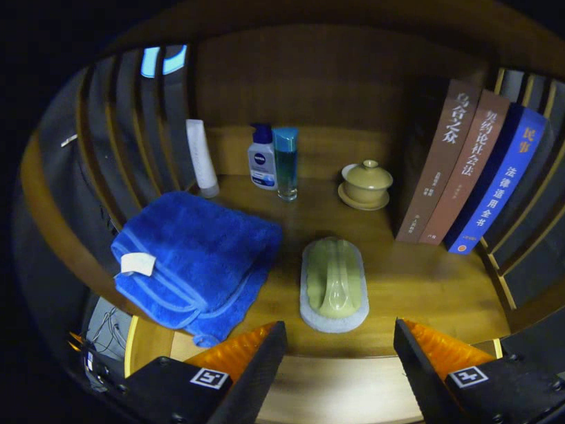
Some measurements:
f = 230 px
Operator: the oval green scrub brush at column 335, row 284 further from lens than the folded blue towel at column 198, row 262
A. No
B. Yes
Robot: A.
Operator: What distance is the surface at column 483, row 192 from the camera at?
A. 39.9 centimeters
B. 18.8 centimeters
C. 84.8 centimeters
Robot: B.
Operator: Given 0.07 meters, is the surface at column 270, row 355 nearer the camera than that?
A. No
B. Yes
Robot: A.
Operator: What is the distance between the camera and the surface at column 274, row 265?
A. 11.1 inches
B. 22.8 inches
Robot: A.
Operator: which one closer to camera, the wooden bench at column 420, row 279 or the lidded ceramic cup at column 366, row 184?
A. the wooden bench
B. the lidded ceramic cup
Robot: A.
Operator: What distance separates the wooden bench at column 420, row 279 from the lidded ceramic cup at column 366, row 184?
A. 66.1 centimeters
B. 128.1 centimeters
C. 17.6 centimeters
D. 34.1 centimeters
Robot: C.
